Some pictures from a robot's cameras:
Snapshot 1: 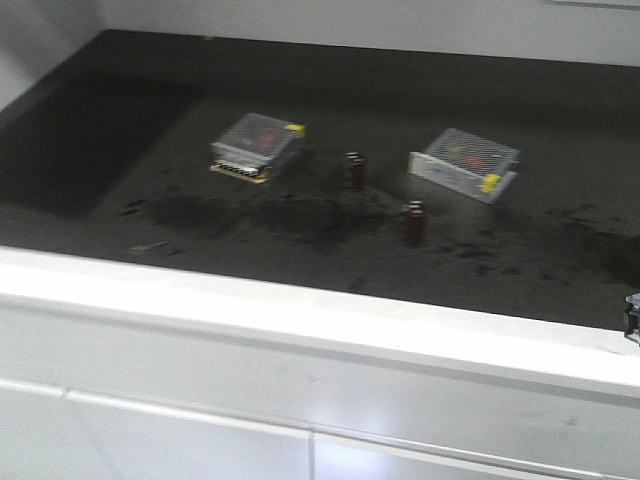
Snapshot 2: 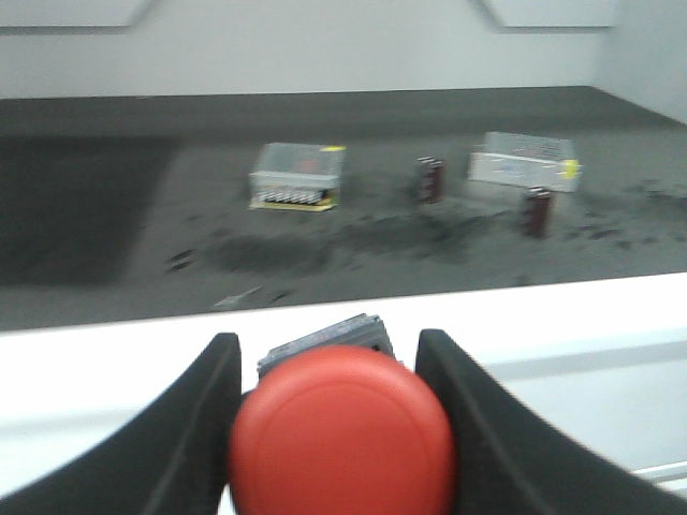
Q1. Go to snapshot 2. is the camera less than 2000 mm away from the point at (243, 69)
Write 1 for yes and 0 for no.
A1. 1

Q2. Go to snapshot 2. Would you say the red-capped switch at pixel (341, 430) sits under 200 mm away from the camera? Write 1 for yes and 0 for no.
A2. 1

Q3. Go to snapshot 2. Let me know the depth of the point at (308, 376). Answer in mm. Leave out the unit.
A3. 81

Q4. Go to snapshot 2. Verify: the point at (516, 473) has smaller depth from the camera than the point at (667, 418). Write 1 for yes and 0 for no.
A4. 1

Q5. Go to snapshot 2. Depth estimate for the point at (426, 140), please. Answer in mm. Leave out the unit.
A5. 853

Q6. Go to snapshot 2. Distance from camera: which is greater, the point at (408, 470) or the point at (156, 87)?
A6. point at (156, 87)

